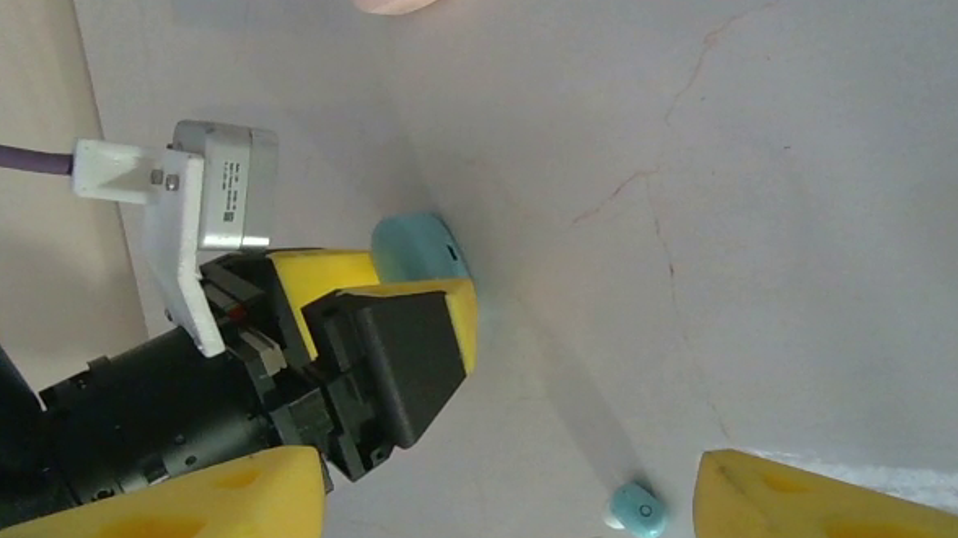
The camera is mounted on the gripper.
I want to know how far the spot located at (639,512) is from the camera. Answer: 23.6 cm
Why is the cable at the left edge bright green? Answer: It's purple, not green.
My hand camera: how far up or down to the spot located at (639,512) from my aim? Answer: down 12.1 cm
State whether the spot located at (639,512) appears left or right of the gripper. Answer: right
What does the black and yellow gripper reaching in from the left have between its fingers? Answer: It is holding a rounded blue-teal object with a small dark slot.
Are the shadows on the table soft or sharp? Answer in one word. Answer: Soft
